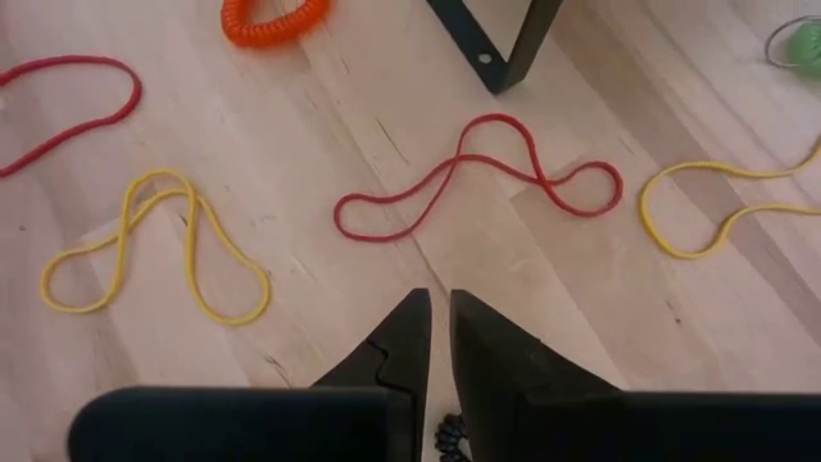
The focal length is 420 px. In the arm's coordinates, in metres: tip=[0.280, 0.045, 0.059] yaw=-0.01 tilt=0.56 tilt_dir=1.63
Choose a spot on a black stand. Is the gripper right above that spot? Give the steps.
Black stand: pixel (503, 72)
Going straight down, the gripper lands at: (438, 308)
Offset right in the picture ≈ 0.030 m
Offset up in the picture ≈ 0.103 m
Picture right, in the arm's axes = (cos(yaw), sin(yaw)) = (cos(-0.01), sin(-0.01)) = (1.000, -0.010)
Picture up, in the arm's axes = (-sin(yaw), cos(yaw)) = (0.010, 1.000)
Move = offset right * picture right + offset up * picture up = 0.030 * (1.000, -0.010) + 0.103 * (0.010, 1.000) = (0.031, 0.103) m
New position = tip + move = (0.280, 0.045) + (0.031, 0.103) = (0.311, 0.148) m
Length of the move = sqrt(0.031^2 + 0.103^2) = 0.108 m
Lined up (within 0.02 m)? 0.108 >= 0.02, so no
